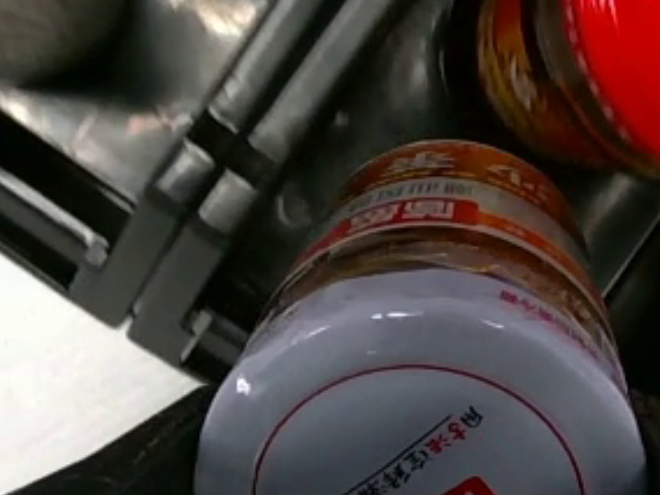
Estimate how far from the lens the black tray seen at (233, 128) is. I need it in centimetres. 18.7 cm.
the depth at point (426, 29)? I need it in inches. 10.3 in.
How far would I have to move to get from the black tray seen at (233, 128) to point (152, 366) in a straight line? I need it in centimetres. I get 10.5 cm.
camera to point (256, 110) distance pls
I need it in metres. Estimated at 0.186 m.
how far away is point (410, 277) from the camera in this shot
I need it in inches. I'd say 4.5 in.
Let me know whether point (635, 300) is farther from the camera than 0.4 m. no
